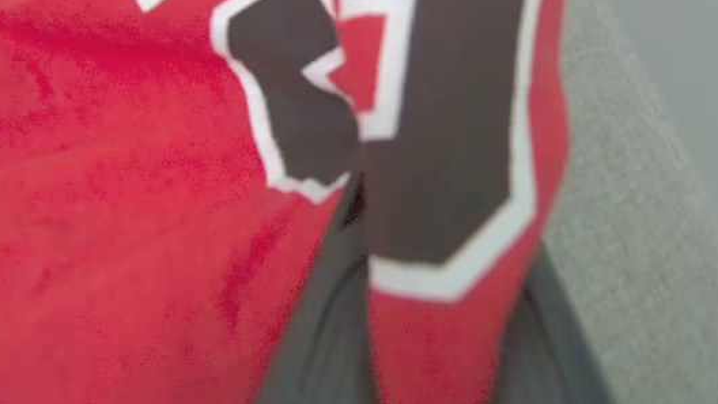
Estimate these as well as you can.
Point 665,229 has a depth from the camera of 176 millimeters.
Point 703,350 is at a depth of 167 millimeters.
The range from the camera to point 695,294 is 171 millimeters.
